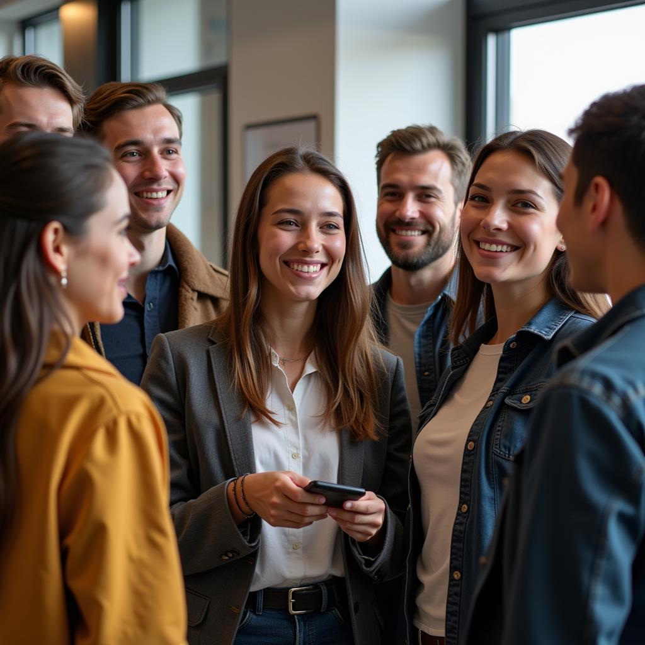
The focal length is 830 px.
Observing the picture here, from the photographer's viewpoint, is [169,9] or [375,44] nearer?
[375,44]

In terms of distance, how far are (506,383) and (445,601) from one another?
1.62 feet

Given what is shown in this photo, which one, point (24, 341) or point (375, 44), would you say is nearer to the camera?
point (24, 341)

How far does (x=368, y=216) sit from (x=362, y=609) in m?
2.54

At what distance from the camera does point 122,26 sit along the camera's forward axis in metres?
6.12

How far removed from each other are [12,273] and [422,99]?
336 cm

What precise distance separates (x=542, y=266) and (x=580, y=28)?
2359 mm

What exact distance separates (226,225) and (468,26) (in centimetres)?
193

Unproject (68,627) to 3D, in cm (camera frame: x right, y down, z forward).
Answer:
(-34, 41, 112)

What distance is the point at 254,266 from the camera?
208cm

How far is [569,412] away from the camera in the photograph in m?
1.02

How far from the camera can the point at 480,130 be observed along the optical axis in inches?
164

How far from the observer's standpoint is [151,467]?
3.76 feet

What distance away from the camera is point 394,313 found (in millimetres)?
2672

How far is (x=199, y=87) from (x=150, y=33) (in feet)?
3.18

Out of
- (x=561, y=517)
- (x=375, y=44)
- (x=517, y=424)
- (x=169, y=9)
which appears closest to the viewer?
(x=561, y=517)

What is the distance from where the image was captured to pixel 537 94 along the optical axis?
3.97 metres

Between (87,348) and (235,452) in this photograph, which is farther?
(235,452)

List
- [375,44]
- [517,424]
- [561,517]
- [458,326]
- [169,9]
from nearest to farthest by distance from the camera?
[561,517]
[517,424]
[458,326]
[375,44]
[169,9]

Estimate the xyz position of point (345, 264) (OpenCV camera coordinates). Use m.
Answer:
(0.06, -0.15, 2.15)

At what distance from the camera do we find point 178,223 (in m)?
6.17

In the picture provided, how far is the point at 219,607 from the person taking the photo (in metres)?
1.82

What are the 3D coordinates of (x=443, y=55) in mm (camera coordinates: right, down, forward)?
(615, -1356, 4199)
